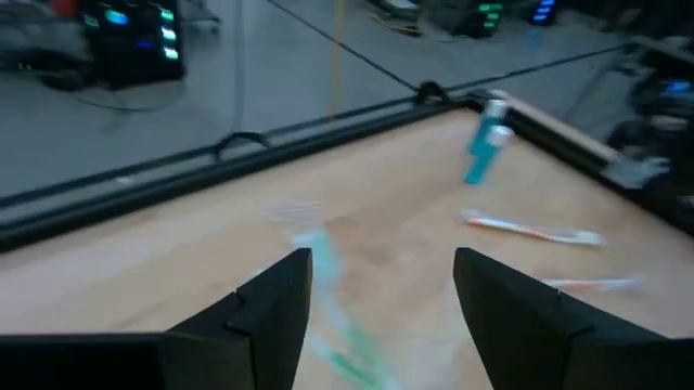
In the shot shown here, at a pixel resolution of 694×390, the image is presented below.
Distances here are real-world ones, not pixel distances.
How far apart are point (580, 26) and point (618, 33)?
1.862ft

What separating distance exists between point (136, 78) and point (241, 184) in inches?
91.79

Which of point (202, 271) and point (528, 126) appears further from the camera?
point (528, 126)

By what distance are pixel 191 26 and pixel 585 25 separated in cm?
583.1

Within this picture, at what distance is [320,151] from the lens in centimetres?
51.1

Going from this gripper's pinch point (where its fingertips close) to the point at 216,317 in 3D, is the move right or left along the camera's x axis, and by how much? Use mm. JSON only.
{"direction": "left", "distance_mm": 34}

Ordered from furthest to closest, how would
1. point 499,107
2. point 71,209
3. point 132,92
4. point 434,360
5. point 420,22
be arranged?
point 420,22
point 132,92
point 499,107
point 71,209
point 434,360

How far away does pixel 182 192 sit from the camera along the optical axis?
396 millimetres

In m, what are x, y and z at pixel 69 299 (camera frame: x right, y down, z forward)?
(-0.233, 0.084, 0.289)

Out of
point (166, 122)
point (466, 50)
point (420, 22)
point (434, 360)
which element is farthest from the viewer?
point (420, 22)

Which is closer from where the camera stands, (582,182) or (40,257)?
(40,257)

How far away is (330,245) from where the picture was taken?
387 millimetres

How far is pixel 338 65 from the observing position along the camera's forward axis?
10.248ft

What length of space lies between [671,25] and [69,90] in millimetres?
2808

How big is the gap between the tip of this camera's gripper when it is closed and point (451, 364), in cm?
25.2

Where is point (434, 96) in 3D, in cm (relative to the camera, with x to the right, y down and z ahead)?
(16.9, -20.4, 70.3)

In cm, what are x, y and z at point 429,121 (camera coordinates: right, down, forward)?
(14.9, -14.3, 65.4)

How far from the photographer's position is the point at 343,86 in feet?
9.283

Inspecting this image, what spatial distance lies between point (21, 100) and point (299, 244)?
239.9cm

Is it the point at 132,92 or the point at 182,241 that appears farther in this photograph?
the point at 132,92

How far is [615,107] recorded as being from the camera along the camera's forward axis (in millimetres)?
3508

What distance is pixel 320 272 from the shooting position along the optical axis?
35.8 centimetres

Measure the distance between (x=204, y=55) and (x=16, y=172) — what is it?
162.4cm

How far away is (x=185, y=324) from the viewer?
6.2 centimetres

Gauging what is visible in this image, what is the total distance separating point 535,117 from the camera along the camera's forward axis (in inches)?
29.40

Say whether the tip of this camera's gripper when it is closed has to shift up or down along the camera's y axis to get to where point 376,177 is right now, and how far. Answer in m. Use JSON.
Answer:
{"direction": "up", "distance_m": 0.049}

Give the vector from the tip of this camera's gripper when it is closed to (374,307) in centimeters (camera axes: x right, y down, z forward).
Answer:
(1.4, 8.6, 23.0)
